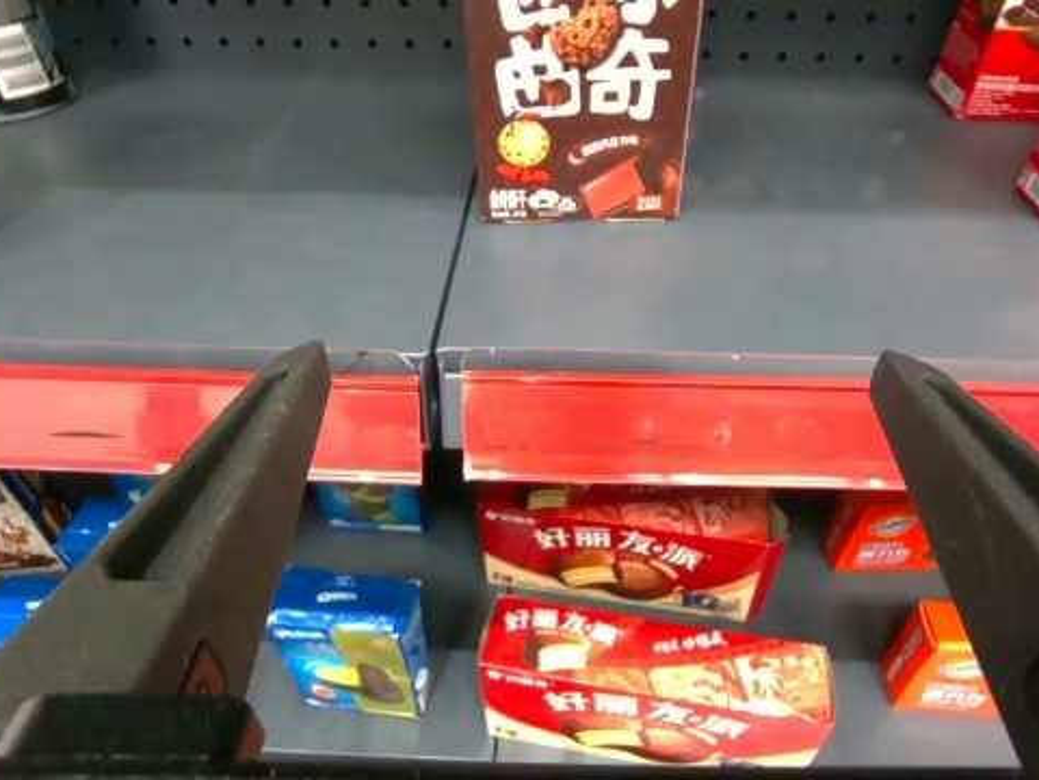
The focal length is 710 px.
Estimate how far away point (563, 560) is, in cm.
61.3
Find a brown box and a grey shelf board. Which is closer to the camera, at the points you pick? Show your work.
Brown box: at (585, 63), depth ≈ 29.9 cm
Grey shelf board: at (215, 213), depth ≈ 34.2 cm
Compare the depths: 29.9 < 34.2
Closer to the camera: brown box
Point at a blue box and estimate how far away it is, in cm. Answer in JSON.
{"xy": [345, 627], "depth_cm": 49.3}
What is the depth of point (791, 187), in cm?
36.9
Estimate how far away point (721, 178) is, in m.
0.376
